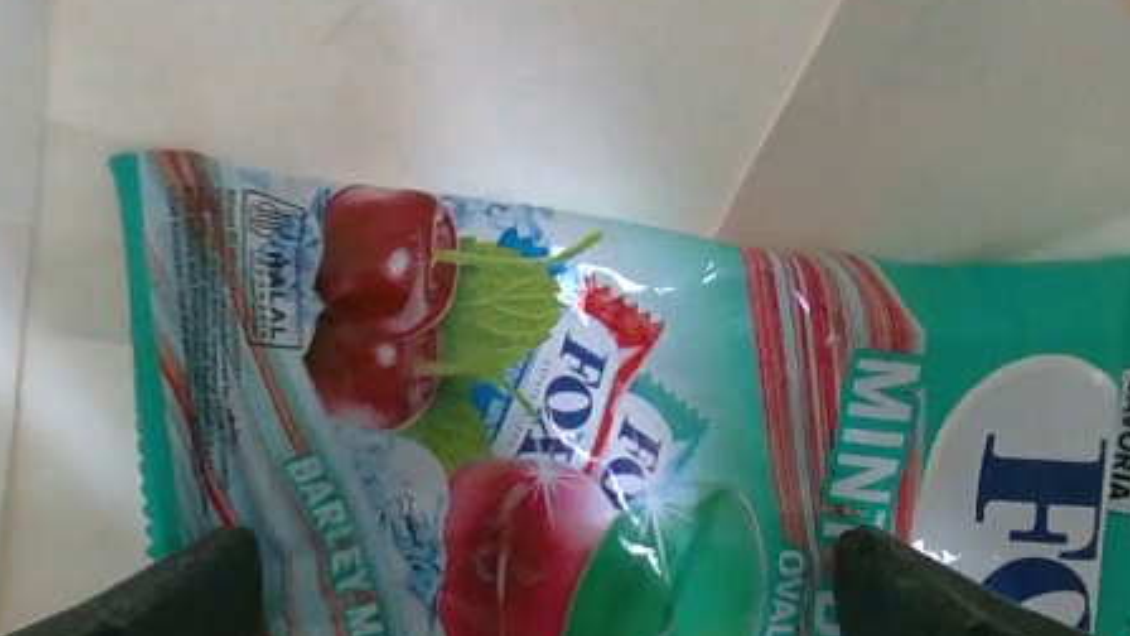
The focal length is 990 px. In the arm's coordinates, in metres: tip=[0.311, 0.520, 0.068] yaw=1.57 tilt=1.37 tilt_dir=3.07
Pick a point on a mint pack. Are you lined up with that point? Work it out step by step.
Mint pack: pixel (490, 584)
Spot straight below the gripper: (546, 547)
Gap right in the picture ≈ -0.011 m
Gap up in the picture ≈ -0.010 m
Picture right, in the arm's axes = (cos(yaw), sin(yaw)) = (cos(1.57), sin(1.57)) = (0.001, 1.000)
Picture up, in the arm's axes = (-sin(yaw), cos(yaw)) = (-1.000, 0.001)
Move = gap right × picture right + gap up × picture up = -0.011 × (0.001, 1.000) + (-0.010) × (-1.000, 0.001) = (0.010, -0.011) m
New position = tip + move = (0.311, 0.520) + (0.010, -0.011) = (0.321, 0.509) m
Length of the move = √(0.010² + (-0.011)²) = 0.015 m
Lined up (within 0.02 m)? 0.015 < 0.02, so yes
